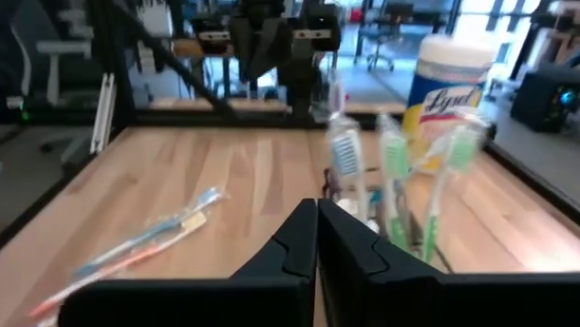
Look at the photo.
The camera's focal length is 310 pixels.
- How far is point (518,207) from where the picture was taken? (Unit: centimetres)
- The depth is 45.1 cm.
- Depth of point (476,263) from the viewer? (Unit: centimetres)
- Looks like 35.4 cm.
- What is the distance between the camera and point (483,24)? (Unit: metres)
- Around 4.298 m.
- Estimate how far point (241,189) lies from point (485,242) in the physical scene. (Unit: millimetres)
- Somewhere around 334 mm.
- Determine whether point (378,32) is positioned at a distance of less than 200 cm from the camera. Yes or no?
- No.
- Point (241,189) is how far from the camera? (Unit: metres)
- Approximately 0.463 m.
